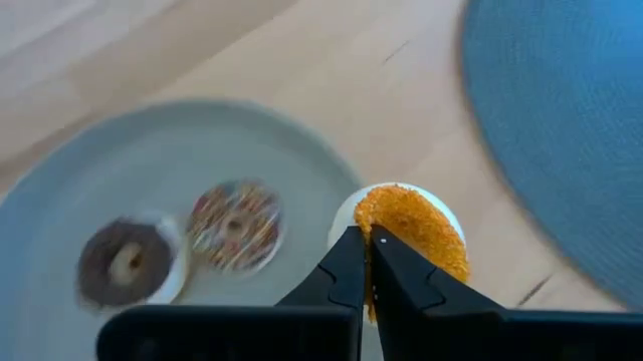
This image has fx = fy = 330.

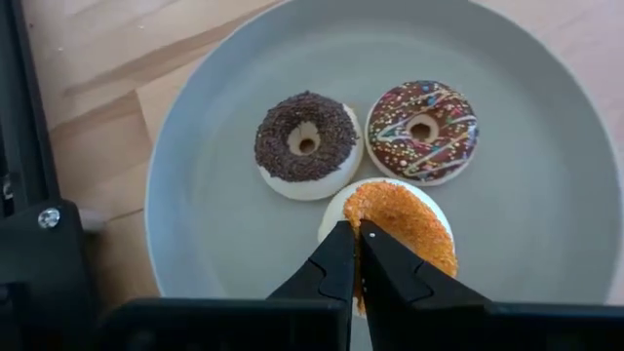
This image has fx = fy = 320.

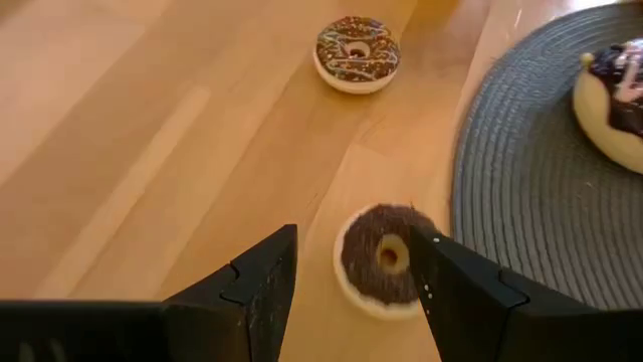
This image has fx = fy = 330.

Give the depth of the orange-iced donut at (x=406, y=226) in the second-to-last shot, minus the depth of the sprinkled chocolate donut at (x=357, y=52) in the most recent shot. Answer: -2.7 inches.
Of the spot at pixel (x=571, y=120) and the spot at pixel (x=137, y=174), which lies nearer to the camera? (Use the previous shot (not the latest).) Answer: The spot at pixel (x=571, y=120).
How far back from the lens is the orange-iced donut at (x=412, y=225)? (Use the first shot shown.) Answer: 4.8 inches.
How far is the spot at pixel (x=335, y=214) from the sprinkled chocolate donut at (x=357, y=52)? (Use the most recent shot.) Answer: 3.8 inches.
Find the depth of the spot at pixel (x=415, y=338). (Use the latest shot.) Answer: 5.6 inches.
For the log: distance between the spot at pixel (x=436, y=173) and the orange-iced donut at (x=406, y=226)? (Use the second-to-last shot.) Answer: 1.2 inches.
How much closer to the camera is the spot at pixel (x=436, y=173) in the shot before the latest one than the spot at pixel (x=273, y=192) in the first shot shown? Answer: 2.0 inches.
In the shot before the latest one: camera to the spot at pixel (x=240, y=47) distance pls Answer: 6.3 inches.
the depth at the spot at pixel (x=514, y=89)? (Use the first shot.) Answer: 9.1 inches.
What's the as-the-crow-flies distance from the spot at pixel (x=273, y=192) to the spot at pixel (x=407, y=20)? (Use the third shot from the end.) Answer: 6.4 inches.
